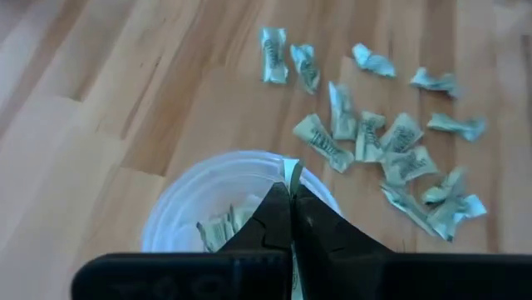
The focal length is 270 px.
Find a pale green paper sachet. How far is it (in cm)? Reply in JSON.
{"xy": [470, 128], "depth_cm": 27.0}
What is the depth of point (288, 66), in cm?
27.6
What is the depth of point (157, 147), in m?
0.23
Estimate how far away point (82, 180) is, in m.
0.22
